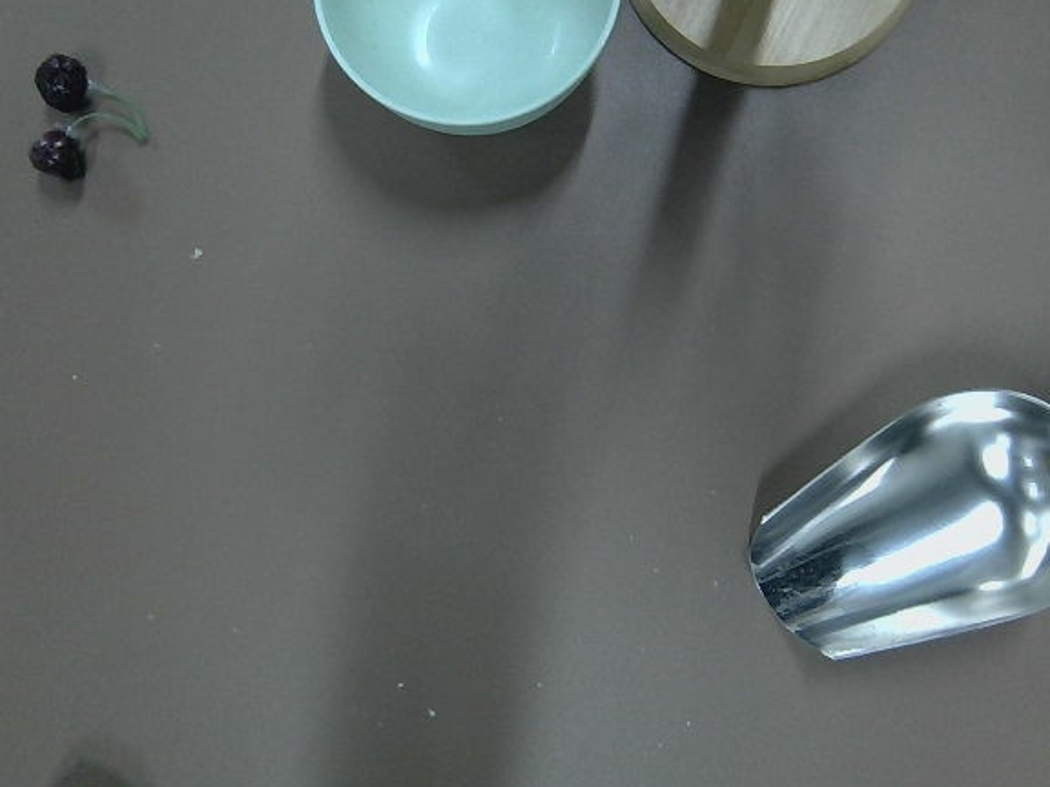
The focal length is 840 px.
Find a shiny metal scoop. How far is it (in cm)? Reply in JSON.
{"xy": [965, 518], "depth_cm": 37.1}
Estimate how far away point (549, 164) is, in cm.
41.3
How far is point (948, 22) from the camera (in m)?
0.414
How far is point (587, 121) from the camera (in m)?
0.415
